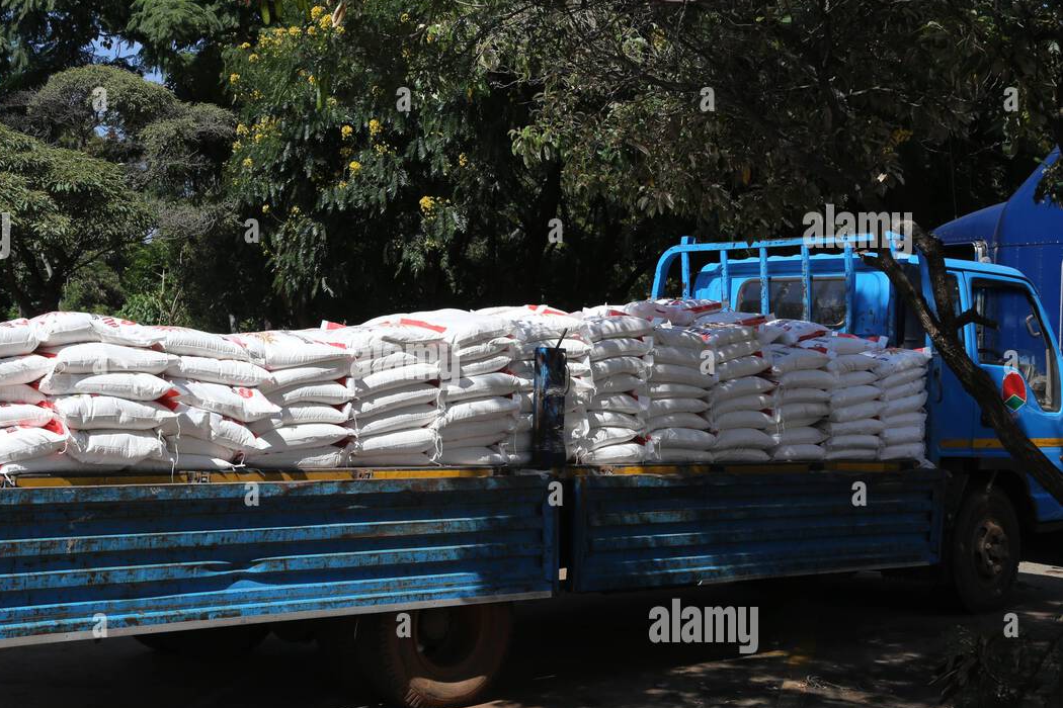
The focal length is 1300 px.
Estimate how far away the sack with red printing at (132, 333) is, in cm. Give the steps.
Edges: (93, 327), (163, 339)
Physical span ≈ 31.5 cm
Span in the image = √((163 - 93)² + (339 - 327)²) = 71 px
Distance from the camera = focal length · physical span / span in the image = 1300 · 31.5 / 71 = 576.8 cm
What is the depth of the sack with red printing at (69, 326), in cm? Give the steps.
Edges: (31, 325), (93, 318)
Physical span ≈ 26.9 cm
Span in the image = √((93 - 31)² + (325 - 318)²) = 62 px
Distance from the camera = focal length · physical span / span in the image = 1300 · 26.9 / 62 = 564.0 cm
